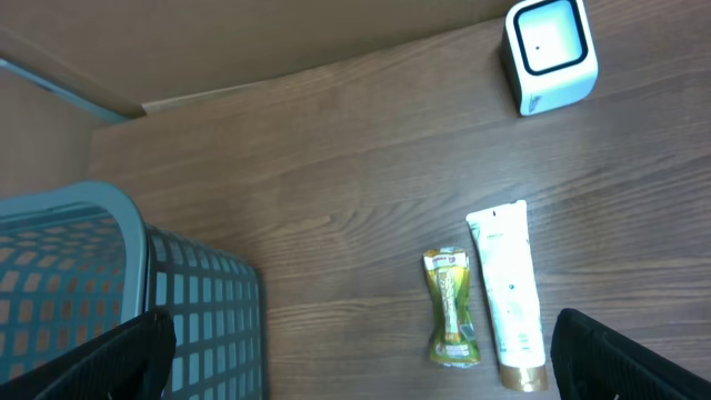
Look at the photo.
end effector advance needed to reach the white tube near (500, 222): 12.4 inches
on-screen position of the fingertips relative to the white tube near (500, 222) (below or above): below
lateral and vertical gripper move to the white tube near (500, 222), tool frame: 6.9 inches to the right, then 5.8 inches down
